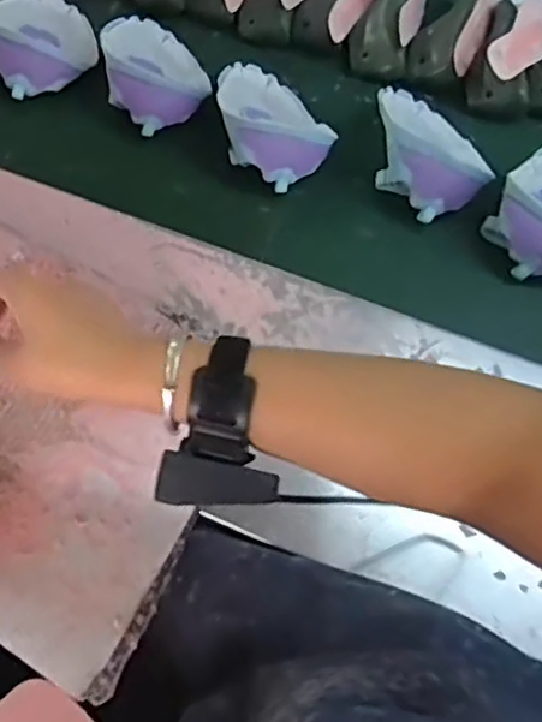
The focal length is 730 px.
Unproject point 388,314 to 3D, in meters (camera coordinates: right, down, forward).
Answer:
(0.109, -0.049, 0.719)

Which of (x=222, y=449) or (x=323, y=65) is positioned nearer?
(x=222, y=449)

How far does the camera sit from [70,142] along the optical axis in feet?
2.59

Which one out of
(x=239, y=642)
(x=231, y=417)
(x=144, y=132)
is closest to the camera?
(x=231, y=417)

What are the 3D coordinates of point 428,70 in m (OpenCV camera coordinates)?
(0.188, -0.353, 0.869)

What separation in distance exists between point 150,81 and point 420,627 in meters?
0.58

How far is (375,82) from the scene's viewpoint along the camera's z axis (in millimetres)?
873

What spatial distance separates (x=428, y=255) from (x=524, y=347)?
132 millimetres

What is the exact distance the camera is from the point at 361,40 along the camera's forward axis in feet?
2.83

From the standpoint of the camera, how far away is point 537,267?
0.76m

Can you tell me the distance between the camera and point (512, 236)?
2.491ft

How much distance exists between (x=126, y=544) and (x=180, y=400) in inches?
8.76

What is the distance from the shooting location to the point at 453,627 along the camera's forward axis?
579 mm

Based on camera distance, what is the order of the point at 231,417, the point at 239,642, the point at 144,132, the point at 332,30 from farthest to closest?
1. the point at 332,30
2. the point at 144,132
3. the point at 239,642
4. the point at 231,417

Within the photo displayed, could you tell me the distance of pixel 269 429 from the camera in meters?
0.44

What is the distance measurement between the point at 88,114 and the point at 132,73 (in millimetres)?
82

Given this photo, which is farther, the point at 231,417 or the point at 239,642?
the point at 239,642

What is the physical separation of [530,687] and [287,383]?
269mm

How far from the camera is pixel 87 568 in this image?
0.58 m

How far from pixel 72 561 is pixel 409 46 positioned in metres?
0.70

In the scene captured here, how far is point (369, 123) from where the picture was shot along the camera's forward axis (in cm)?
81.5

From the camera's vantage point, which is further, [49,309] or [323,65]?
[323,65]

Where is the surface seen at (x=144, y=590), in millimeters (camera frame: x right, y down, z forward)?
(-101, 173, 584)
